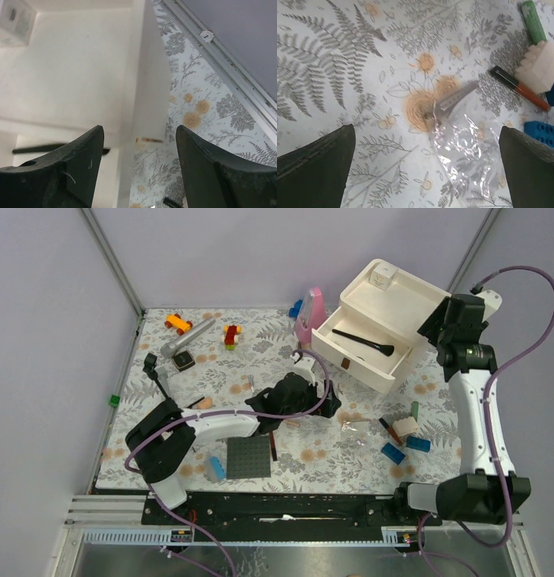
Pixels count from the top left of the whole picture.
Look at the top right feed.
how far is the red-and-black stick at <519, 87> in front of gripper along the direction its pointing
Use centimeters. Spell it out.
fifteen centimetres
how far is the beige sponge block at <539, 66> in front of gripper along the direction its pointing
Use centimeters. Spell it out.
seventeen centimetres
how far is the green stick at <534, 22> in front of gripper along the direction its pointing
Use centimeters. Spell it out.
twenty-five centimetres
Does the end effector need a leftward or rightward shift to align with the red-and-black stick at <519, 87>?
right
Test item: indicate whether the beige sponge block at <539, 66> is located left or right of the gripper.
right
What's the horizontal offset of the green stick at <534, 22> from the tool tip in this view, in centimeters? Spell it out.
fifteen centimetres right
